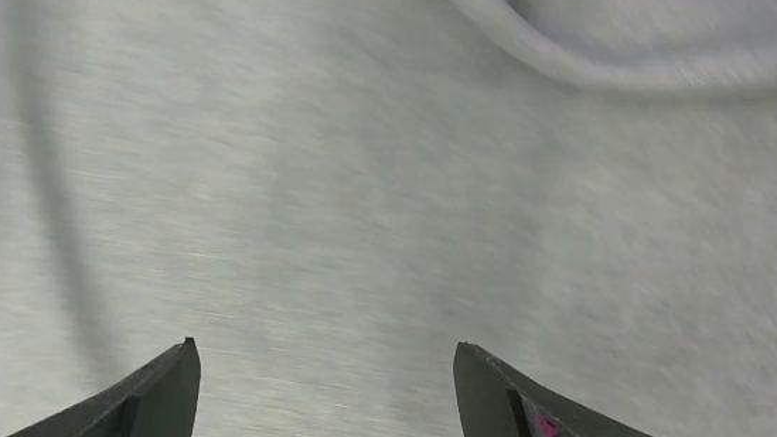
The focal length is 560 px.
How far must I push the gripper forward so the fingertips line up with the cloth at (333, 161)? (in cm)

12.6 centimetres.

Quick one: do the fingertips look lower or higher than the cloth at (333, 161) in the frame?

Lower.

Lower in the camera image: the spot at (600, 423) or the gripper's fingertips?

The spot at (600, 423).

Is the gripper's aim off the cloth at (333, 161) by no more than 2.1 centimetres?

Nope.

